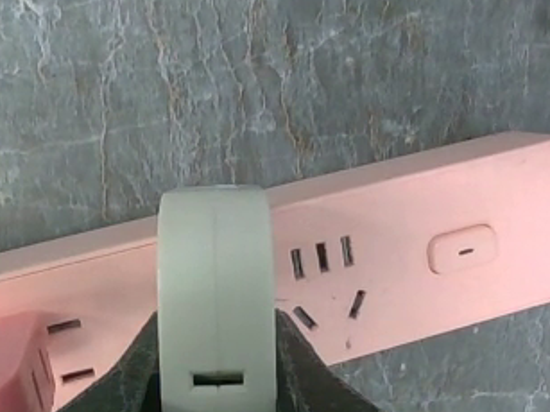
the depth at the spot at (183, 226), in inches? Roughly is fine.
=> It's roughly 4 inches from the lens.
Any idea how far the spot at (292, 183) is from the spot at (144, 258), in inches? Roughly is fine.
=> About 2 inches, straight-line.
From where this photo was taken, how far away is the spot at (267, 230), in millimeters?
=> 105 millimeters from the camera.
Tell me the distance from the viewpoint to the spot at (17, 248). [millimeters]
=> 178 millimeters.
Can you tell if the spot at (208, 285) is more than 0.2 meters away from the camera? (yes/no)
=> no
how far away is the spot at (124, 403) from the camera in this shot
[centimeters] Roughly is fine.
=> Maybe 9 centimeters.
